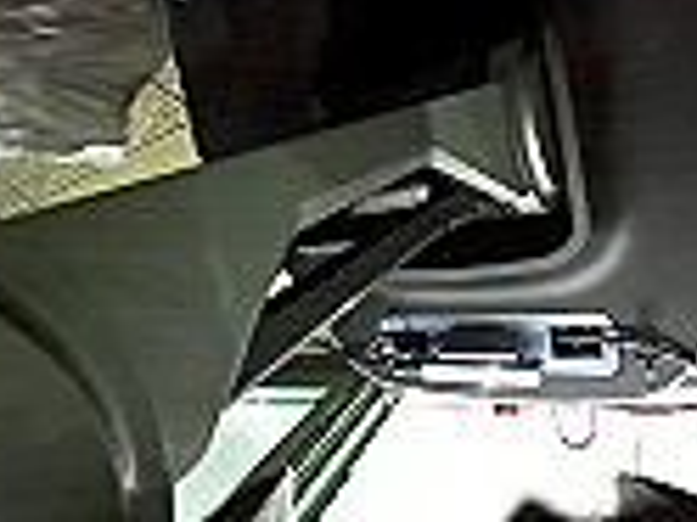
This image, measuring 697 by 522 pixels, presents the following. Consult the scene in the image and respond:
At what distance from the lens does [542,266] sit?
1.268ft

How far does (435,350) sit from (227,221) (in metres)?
0.372

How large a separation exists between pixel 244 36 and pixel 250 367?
1.490 feet

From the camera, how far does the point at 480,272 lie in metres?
0.418

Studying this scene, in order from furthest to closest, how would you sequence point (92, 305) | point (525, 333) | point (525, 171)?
point (525, 333) → point (525, 171) → point (92, 305)

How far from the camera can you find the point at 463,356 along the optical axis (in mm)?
466

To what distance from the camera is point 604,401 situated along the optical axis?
1.365ft

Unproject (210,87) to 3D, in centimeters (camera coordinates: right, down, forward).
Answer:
(-15.1, -19.3, 57.4)

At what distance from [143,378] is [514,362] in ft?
1.234

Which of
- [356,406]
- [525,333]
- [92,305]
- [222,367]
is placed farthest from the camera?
[356,406]

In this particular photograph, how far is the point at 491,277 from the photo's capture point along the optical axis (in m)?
0.432

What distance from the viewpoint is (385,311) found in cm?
54.3

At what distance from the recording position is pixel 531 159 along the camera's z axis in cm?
31.9

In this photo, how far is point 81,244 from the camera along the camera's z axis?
0.411ft

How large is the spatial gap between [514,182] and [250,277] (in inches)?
8.30

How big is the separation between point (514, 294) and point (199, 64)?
0.417 metres

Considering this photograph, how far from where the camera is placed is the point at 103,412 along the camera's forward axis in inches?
4.34

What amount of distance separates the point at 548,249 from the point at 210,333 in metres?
0.305

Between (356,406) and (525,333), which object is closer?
(525,333)

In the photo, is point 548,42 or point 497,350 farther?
point 497,350

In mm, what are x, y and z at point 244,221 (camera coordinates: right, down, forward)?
(-32, -12, 163)

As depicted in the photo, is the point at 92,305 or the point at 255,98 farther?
the point at 255,98

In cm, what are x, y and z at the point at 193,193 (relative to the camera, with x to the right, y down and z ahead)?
(-4.4, -1.9, 15.0)
